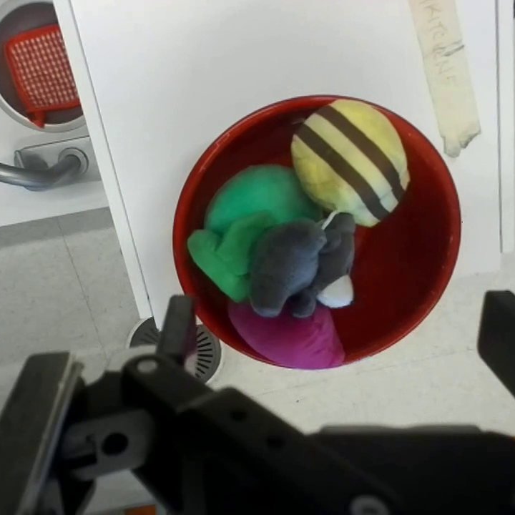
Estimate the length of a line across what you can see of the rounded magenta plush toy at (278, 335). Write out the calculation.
True size ~ 5.6 cm
Edges: (239, 335), (338, 336)
Size in the image = sqrt((338 - 239)**2 + (336 - 335)**2) = 99 px
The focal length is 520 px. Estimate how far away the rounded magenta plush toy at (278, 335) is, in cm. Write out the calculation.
Depth = focal length * true size / size in the image = 520 * 5.6 / 99 = 29.4 cm
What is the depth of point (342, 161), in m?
0.23
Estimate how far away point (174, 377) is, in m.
0.11
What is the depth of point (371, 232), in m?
0.34
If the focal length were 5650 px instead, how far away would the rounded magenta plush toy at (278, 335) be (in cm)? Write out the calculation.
Depth = focal length * true size / size in the image = 5650 * 5.6 / 99 = 319.6 cm
